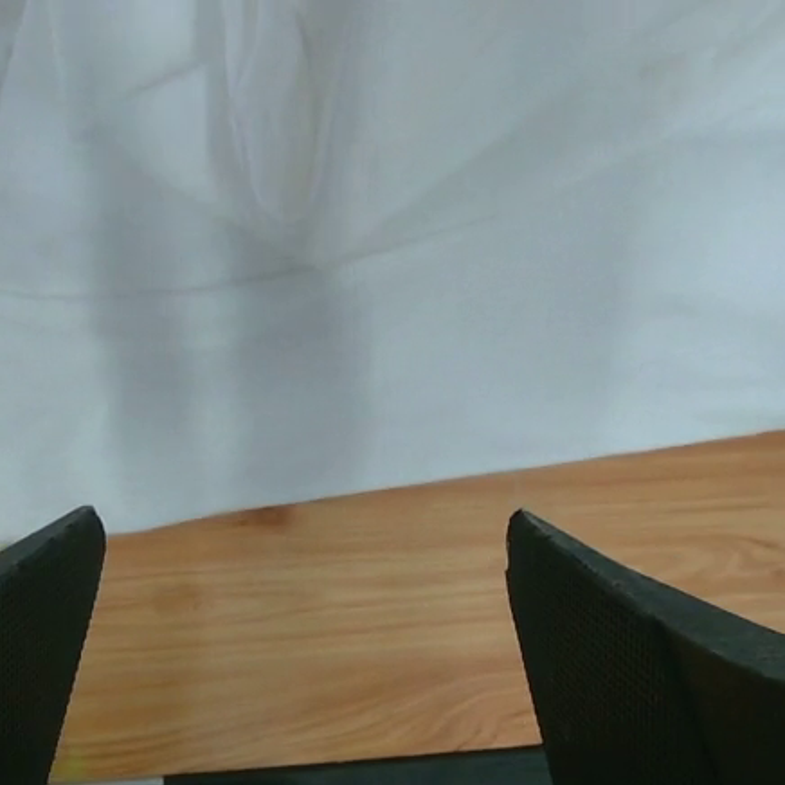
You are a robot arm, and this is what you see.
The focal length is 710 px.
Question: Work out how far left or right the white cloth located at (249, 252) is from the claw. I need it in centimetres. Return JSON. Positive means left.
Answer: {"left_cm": 1.6}

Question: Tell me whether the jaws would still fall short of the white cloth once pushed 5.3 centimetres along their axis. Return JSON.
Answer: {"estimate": true}

